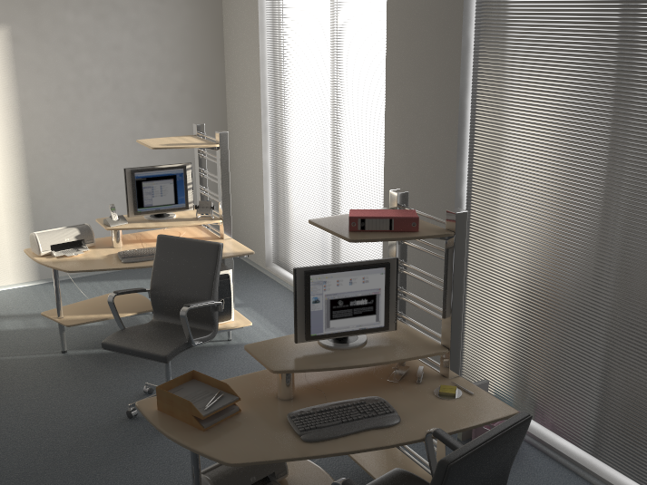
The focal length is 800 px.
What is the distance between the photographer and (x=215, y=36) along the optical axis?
7746 mm

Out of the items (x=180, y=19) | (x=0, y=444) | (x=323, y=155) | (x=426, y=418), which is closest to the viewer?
(x=426, y=418)

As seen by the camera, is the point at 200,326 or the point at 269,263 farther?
the point at 269,263

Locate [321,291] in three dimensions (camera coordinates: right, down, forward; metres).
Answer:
(-0.01, 0.23, 3.78)

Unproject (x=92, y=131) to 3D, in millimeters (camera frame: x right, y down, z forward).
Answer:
(-2125, -1016, 7388)

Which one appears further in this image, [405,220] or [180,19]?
[180,19]

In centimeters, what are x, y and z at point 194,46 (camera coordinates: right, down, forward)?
(-123, -186, 767)

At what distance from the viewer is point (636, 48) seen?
12.5 ft

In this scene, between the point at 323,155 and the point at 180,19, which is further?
the point at 180,19

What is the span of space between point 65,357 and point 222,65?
3.36 meters

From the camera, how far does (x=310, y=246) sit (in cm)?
698

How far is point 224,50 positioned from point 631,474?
17.7 feet

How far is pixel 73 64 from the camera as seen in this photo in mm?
7166

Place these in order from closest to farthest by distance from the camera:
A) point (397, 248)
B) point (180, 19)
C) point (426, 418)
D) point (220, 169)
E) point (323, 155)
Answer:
point (426, 418), point (397, 248), point (220, 169), point (323, 155), point (180, 19)

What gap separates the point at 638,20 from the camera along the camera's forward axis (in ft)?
12.3

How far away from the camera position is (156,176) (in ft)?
20.0

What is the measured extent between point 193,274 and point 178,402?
166 cm

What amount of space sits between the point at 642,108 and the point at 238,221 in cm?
497

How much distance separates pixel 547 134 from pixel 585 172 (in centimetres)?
33

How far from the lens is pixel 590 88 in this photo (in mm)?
4069

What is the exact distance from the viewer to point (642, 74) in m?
3.79

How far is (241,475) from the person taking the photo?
12.1ft

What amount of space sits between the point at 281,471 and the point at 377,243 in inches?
100
